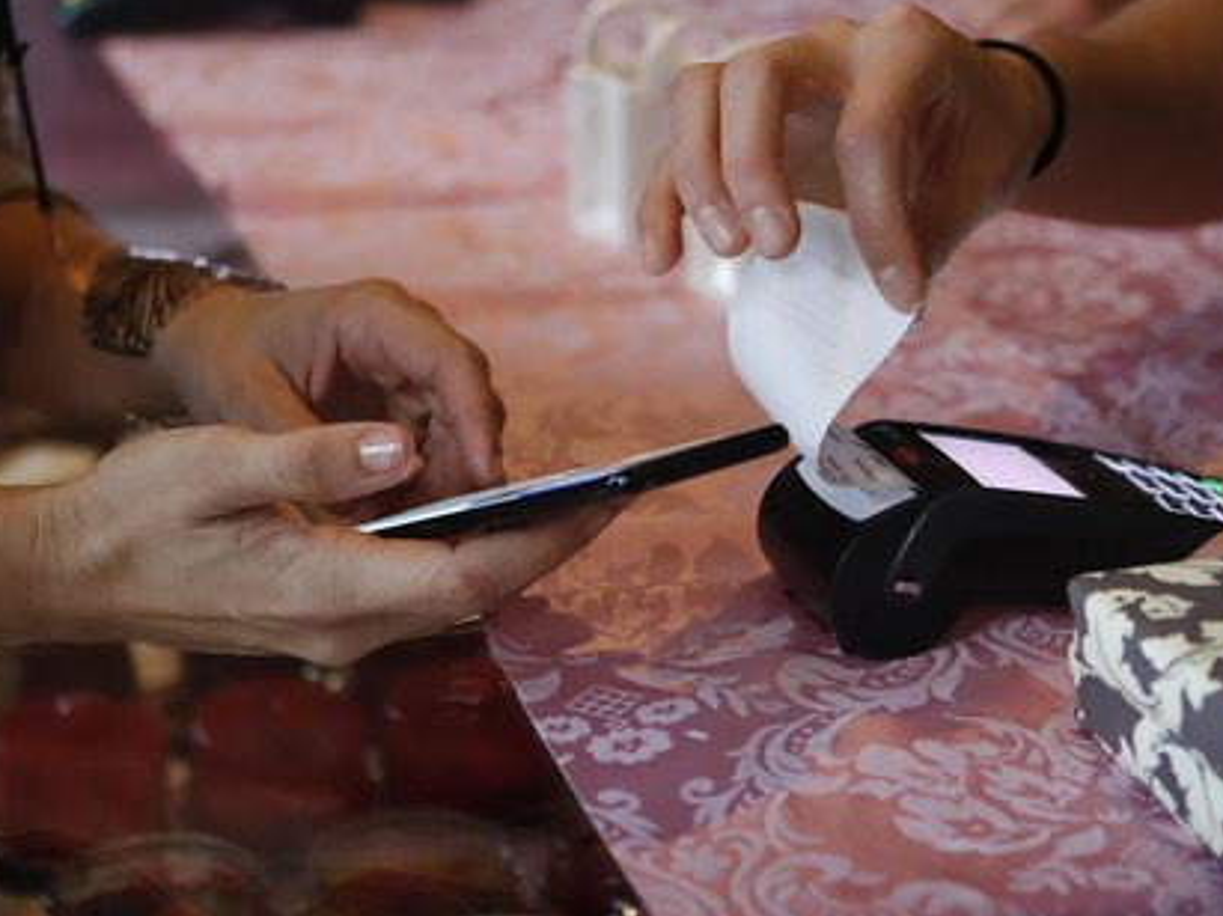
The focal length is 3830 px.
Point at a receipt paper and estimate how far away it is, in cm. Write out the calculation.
Location: (819, 355)
Opposite edges: (798, 206), (846, 513)
Apparent span = √((846 − 798)² + (513 − 206)²) = 311 px
Physical span ≈ 10.3 cm
Depth = focal length × physical span / apparent span = 3830 × 10.3 / 311 = 126.8 cm
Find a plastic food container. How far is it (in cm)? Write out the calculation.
Location: (403, 881)
Opposite edges: (299, 911), (513, 855)
Apparent span = √((513 − 299)² + (911 − 855)²) = 221 px
Physical span ≈ 7.1 cm
Depth = focal length × physical span / apparent span = 3830 × 7.1 / 221 = 123.0 cm
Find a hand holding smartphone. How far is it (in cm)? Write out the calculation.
Location: (575, 486)
Opposite edges: (361, 530), (787, 438)
Apparent span = √((787 − 361)² + (530 − 438)²) = 436 px
Physical span ≈ 14.0 cm
Depth = focal length × physical span / apparent span = 3830 × 14.0 / 436 = 123.0 cm
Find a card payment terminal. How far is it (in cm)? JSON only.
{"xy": [965, 527], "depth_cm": 127.1}
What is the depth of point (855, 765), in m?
1.216
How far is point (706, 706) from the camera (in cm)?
125.6
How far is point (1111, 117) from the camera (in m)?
1.582
